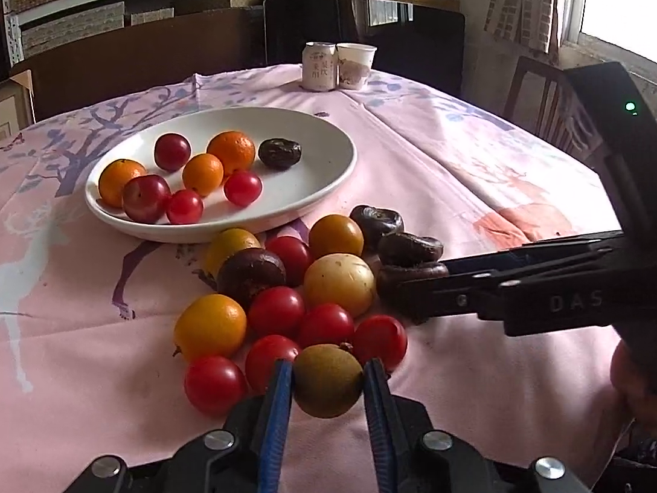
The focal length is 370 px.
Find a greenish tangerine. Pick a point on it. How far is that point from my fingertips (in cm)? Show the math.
Where the fingertips would meet: pixel (325, 376), depth ≈ 13.1 cm
Greenish tangerine: pixel (327, 380), depth ≈ 12.1 cm
Forward = object depth - fingertip depth = 12.1 - 13.1 = -1.0 cm
Right of the fingertips ≈ 0.1 cm
Down from the fingertips ≈ -0.1 cm
Straight-line distance = √(forward² + right² + down²) = √((-1.0)² + 0.1² + (-0.1)²) = 1.0 cm
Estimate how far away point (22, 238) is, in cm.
26.7
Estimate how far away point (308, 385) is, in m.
0.122
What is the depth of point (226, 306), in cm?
19.0
